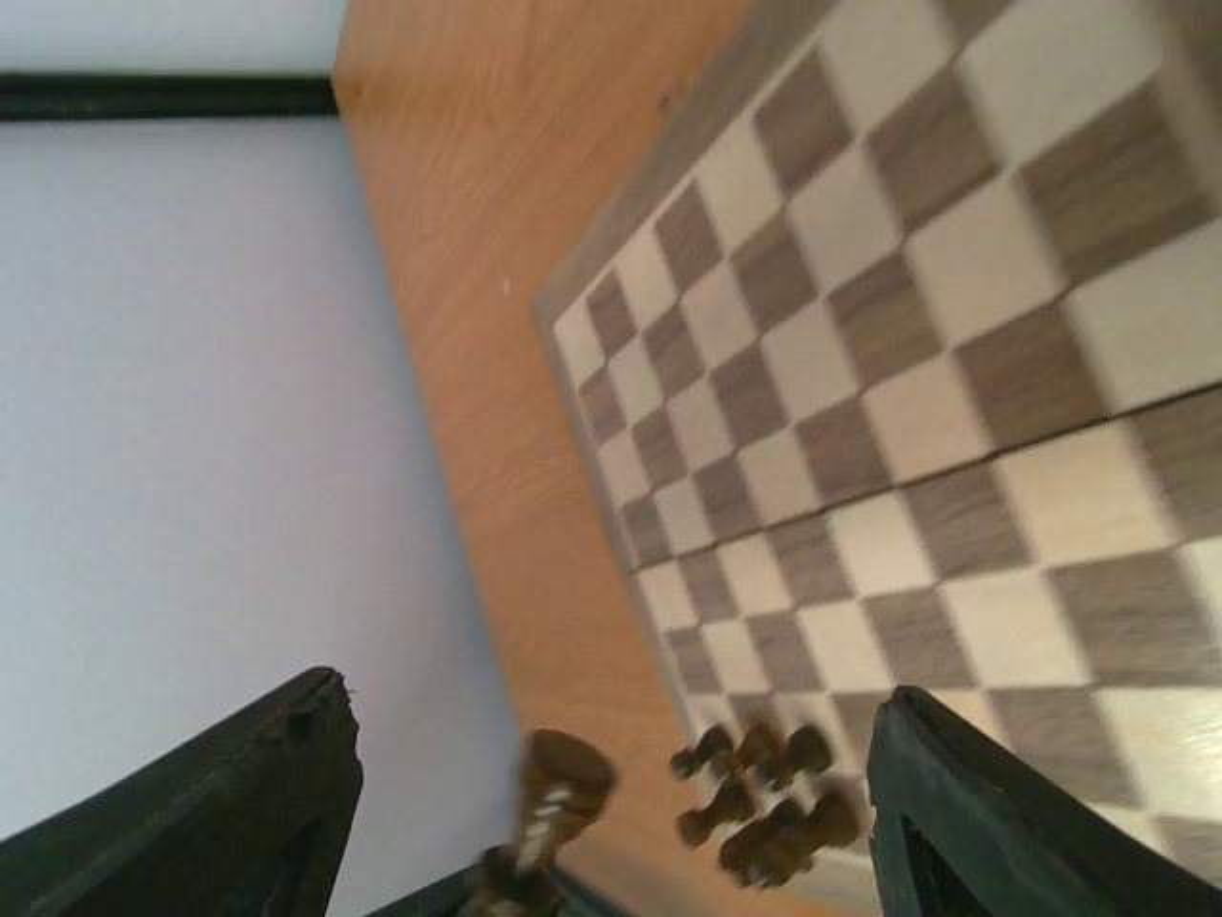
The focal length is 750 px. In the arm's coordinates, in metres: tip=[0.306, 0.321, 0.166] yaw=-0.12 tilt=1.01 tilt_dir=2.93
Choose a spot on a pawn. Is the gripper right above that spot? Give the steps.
Pawn: at (715, 746)
Spot straight below the gripper: (1132, 478)
Gap right in the image: about -0.114 m
Gap up in the image: about -0.162 m
Image right, in the arm's axes = (cos(yaw), sin(yaw)) = (cos(-0.12), sin(-0.12)) = (0.993, -0.120)
Image up, in the arm's axes = (-sin(yaw), cos(yaw)) = (0.120, 0.993)
Move = gap right * image right + gap up * image up = -0.114 * (0.993, -0.120) + (-0.162) * (0.120, 0.993) = (-0.133, -0.147) m
Target = tip + move = (0.306, 0.321) + (-0.133, -0.147) = (0.173, 0.174) m
Distance to move = sqrt((-0.133)^2 + (-0.147)^2) = 0.198 m
Lined up (within 0.02 m)? 0.198 >= 0.02, so no
